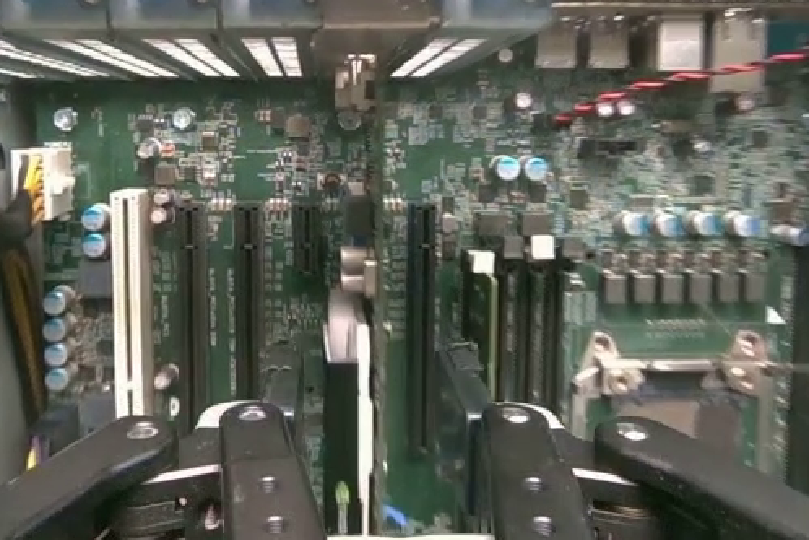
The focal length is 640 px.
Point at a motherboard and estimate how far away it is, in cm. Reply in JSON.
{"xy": [567, 238], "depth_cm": 21.6}
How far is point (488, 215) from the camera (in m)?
0.228
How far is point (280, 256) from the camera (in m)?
0.231
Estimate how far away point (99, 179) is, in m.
0.227
